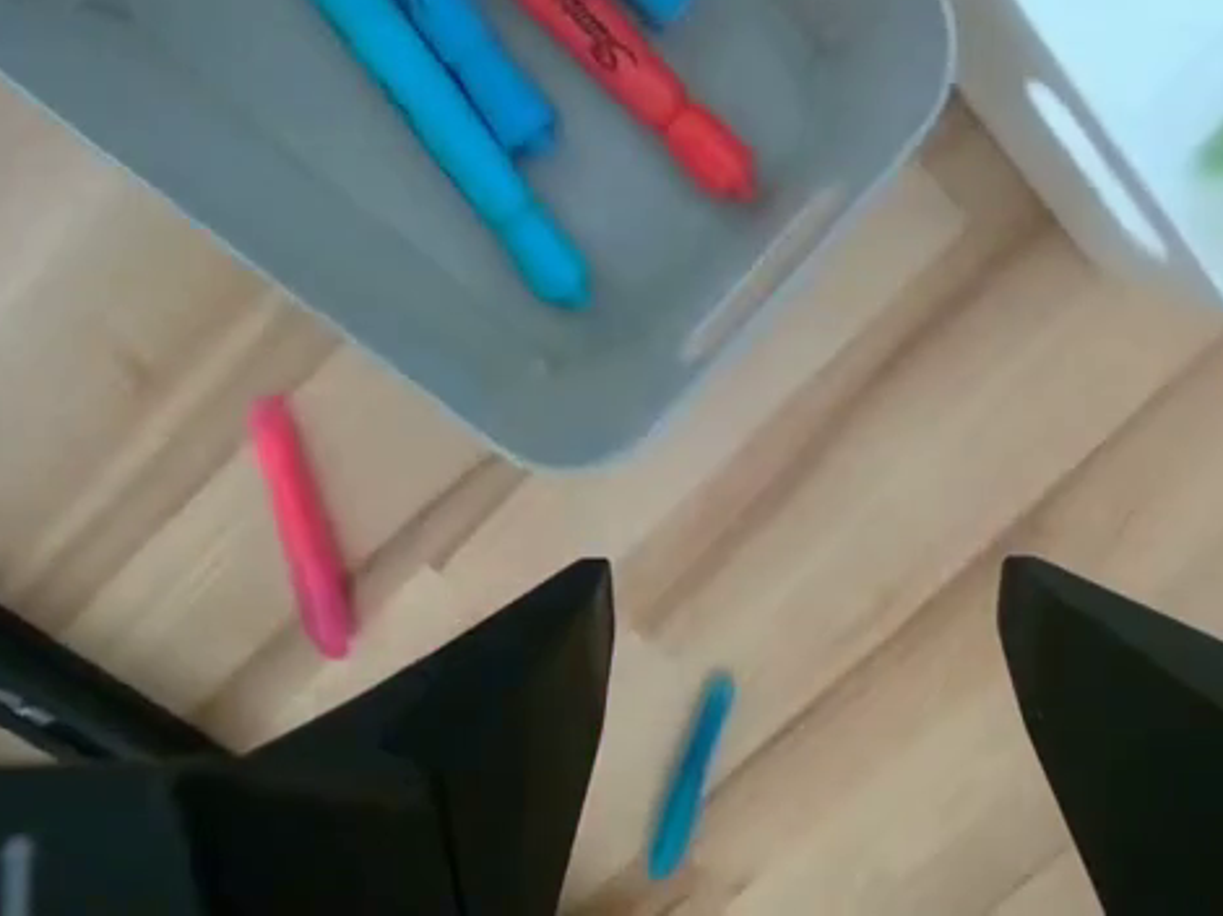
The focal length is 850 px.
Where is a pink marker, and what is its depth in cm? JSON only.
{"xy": [303, 524], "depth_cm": 26.8}
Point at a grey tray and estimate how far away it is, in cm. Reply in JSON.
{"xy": [550, 370], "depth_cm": 26.1}
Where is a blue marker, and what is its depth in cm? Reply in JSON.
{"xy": [688, 776], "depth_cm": 31.8}
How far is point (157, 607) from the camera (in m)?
0.278
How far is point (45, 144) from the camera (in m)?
0.232
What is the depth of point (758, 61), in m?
0.243
